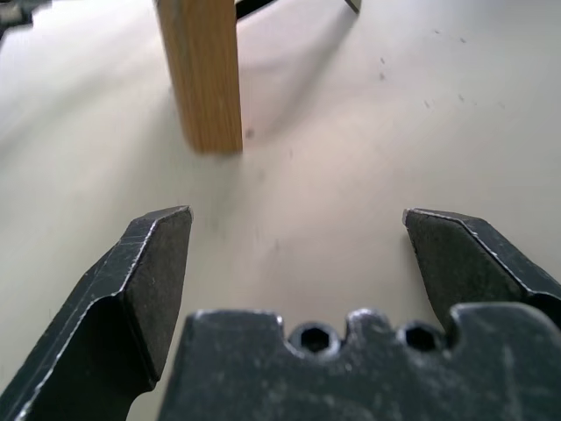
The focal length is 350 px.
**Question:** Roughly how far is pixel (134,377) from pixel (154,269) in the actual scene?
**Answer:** roughly 20 millimeters

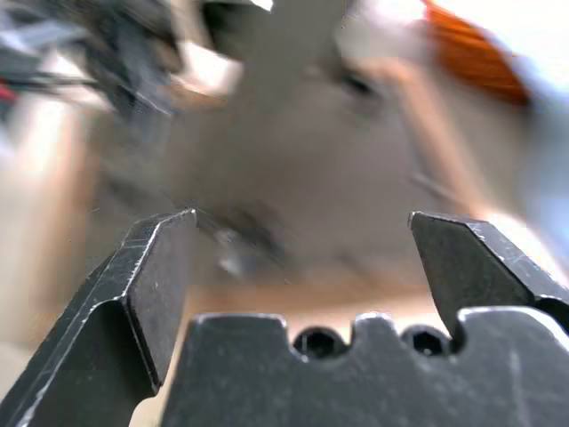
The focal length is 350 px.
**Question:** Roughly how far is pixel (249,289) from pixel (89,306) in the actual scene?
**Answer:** roughly 160 millimeters

